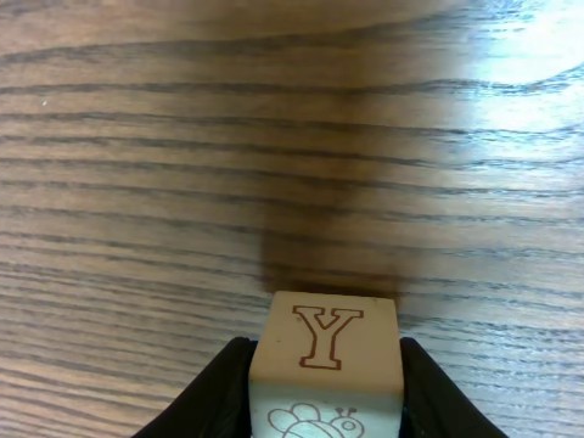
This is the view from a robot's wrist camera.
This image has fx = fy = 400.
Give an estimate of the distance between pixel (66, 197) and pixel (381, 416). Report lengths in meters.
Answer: ~0.102 meters
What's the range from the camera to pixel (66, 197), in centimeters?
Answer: Pixel (66, 197) sits about 11.6 centimeters away.
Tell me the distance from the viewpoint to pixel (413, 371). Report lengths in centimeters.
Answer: About 7.3 centimeters from the camera.
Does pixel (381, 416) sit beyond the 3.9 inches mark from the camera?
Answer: no
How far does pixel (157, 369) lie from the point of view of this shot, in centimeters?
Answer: I'd say 13.2 centimeters.
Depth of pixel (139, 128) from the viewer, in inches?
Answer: Looks like 4.0 inches.
